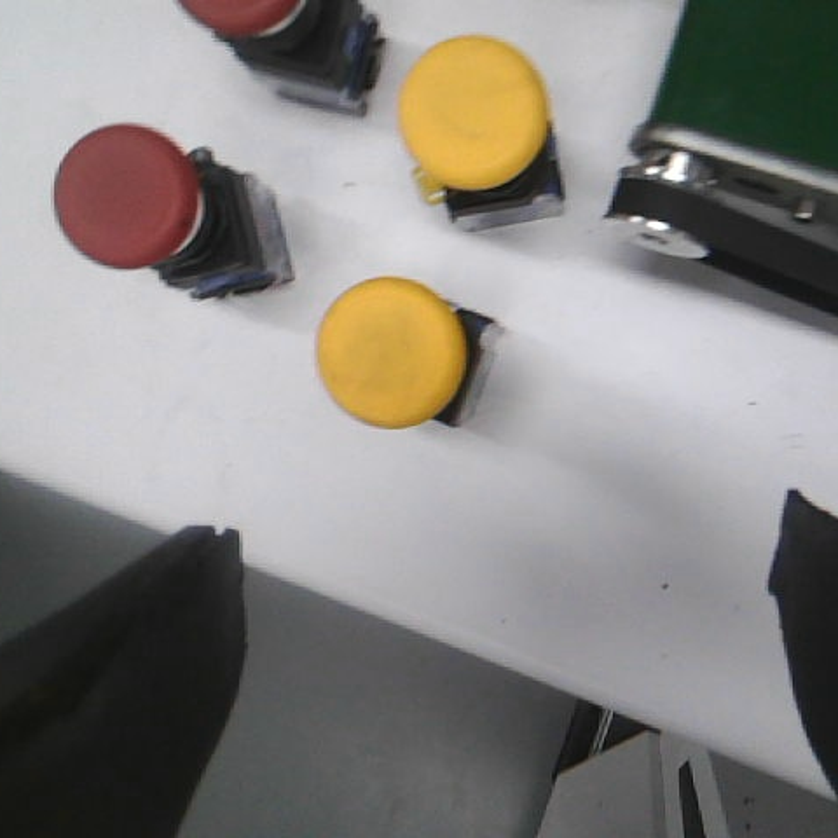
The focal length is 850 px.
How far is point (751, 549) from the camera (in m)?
0.272
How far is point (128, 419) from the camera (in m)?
0.298
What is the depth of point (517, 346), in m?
0.283
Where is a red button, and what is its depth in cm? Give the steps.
Pixel: (126, 184)
Edge pixels: (75, 144), (177, 247)
Apparent size = sqrt((177 - 75)^2 + (247 - 144)^2) = 145 px
Real size: about 3.8 cm
Distance = focal length * real size / apparent size = 850 * 3.8 / 145 = 22.3 cm
